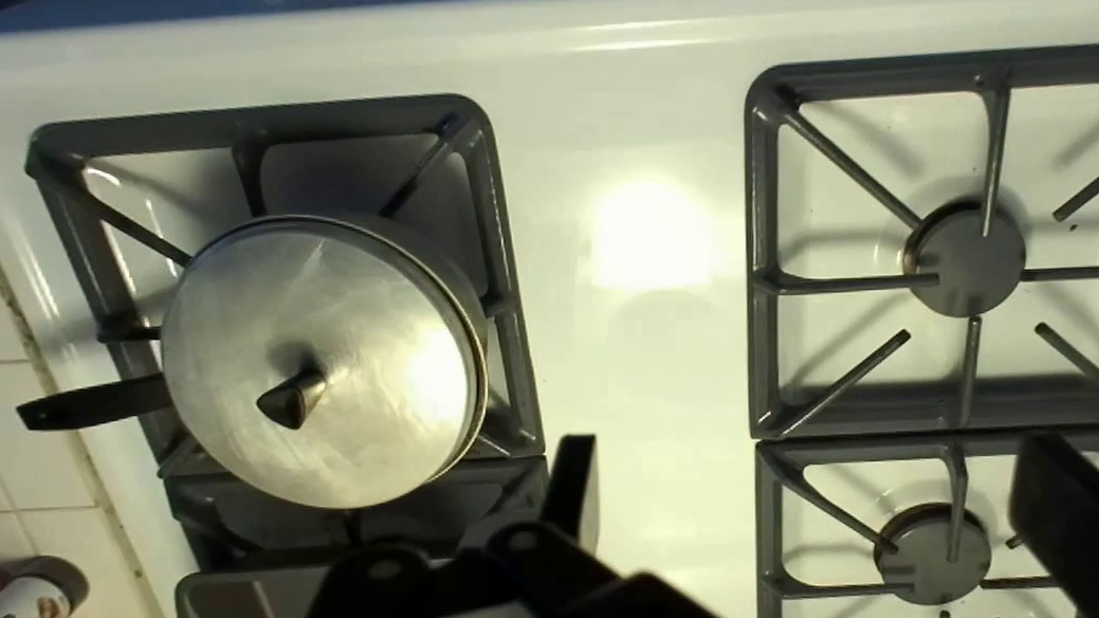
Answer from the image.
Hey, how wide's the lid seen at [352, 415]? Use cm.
about 15.9 centimetres
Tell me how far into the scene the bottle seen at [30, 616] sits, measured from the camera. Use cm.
about 51.9 centimetres
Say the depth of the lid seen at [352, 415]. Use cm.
about 39.7 centimetres
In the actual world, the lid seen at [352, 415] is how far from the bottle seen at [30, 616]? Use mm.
about 324 millimetres
